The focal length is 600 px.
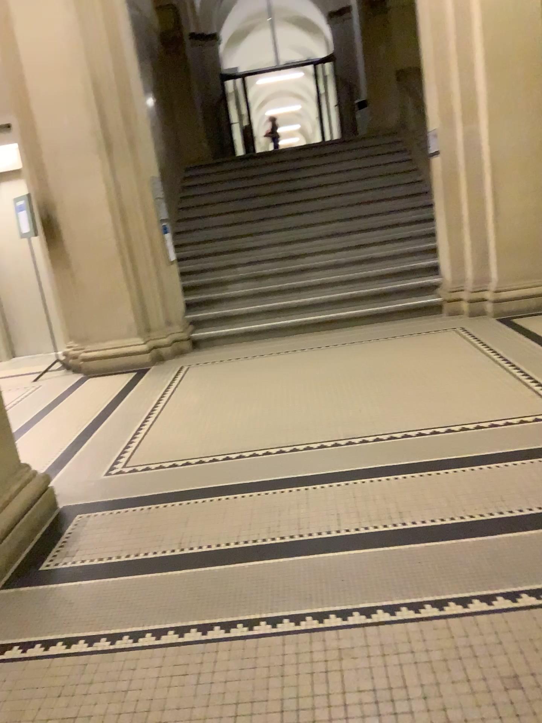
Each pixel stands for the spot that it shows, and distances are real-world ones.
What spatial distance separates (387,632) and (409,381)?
2.55 m

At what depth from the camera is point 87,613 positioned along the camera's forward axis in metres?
2.22

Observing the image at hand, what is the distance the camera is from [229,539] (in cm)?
260

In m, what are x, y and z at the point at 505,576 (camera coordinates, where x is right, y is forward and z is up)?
(0.82, 2.08, -0.77)

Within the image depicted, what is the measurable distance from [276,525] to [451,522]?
745mm

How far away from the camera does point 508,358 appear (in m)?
4.43

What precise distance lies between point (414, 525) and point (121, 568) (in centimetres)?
122

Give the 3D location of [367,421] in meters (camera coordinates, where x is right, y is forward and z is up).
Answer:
(0.60, 3.71, -0.41)

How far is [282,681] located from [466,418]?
214 cm

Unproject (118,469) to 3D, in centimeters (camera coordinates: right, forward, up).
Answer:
(-89, 354, -68)

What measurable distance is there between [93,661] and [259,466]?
1.49 m

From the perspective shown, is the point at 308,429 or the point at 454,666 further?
the point at 308,429

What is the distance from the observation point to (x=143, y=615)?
7.09 ft

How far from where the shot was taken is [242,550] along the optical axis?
2488mm

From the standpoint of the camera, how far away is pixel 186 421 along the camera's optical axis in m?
4.17

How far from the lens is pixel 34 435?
436 centimetres

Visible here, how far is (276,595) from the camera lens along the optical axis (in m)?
2.16

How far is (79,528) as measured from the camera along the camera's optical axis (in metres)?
2.91

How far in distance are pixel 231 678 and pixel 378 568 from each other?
693 mm
